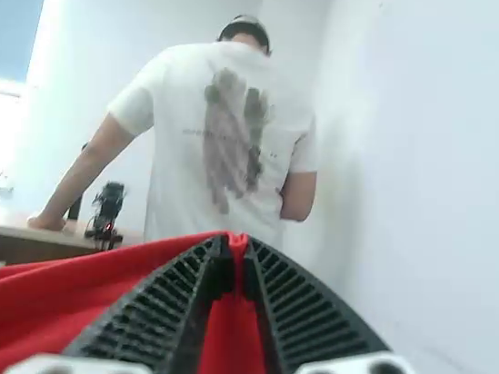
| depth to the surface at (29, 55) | 211.4 centimetres. |
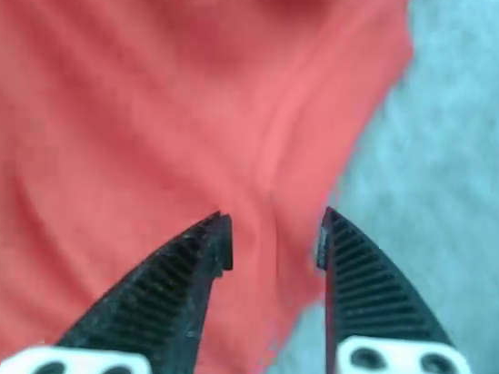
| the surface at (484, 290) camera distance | 17.6 centimetres. |
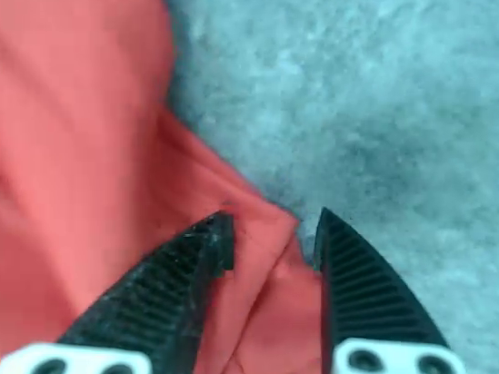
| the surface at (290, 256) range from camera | 13.0 centimetres. |
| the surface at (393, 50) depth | 9.3 centimetres. |
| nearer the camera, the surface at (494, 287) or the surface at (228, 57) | The surface at (228, 57). |
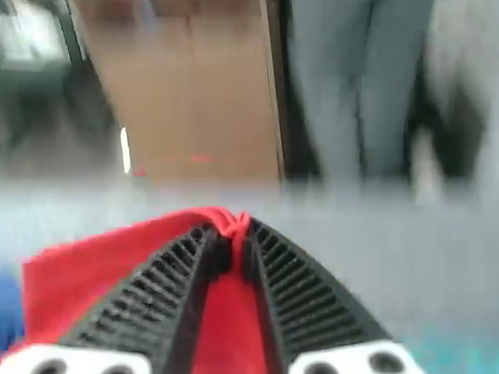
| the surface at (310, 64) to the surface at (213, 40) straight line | 29.3 centimetres. |
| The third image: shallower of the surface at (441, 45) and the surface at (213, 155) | The surface at (441, 45). |
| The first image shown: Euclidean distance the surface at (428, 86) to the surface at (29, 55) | 205.1 centimetres. |
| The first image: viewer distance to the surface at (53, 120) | 210.2 centimetres. |
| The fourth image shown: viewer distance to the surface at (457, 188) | 126.6 centimetres. |
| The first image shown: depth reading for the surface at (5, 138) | 210.9 centimetres. |
